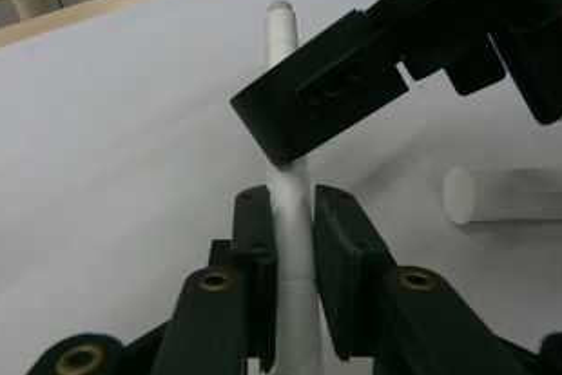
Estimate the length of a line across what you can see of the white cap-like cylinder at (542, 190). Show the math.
Actual span ≈ 2.4 cm
Edges: (542, 167), (542, 220)
Apparent span = 220 − 167 = 53 px
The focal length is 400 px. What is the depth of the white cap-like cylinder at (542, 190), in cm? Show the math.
Depth = focal length × actual span ÷ apparent span = 400 × 2.4 ÷ 53 = 18.1 cm
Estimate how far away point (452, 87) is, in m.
0.27
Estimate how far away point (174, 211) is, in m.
0.20
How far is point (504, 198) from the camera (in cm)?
17.1
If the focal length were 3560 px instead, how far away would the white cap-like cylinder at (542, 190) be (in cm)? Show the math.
Depth = focal length × actual span ÷ apparent span = 3560 × 2.4 ÷ 53 = 161.2 cm
